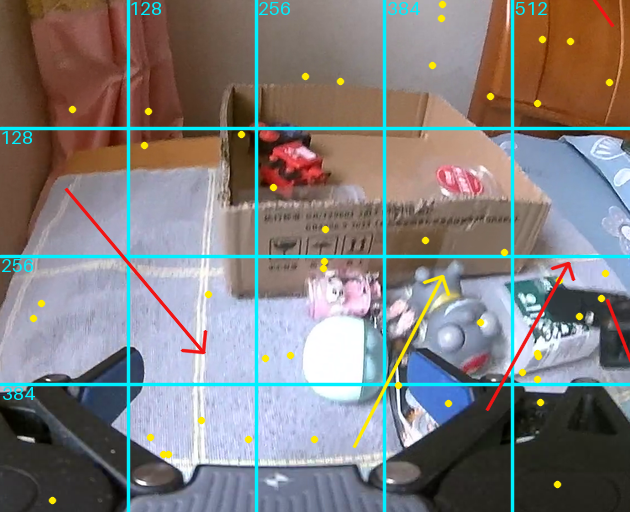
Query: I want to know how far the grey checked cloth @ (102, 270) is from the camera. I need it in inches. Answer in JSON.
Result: {"estimate_in": 11.3}
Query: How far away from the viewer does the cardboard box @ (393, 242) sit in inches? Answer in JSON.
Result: {"estimate_in": 11.1}
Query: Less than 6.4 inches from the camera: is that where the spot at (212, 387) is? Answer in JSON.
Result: {"estimate": false}
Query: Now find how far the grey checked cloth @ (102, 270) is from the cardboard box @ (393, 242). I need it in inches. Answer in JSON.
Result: {"estimate_in": 8.4}
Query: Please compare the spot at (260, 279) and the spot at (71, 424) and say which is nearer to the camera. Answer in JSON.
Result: {"estimate": "spot at (71, 424)"}
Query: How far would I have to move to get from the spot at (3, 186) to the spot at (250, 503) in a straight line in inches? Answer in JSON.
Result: {"estimate_in": 26.6}
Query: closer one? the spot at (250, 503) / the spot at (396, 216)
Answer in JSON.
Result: {"estimate": "spot at (250, 503)"}
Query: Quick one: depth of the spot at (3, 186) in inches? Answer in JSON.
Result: {"estimate_in": 20.0}
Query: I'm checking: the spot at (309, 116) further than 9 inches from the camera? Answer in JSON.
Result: {"estimate": true}
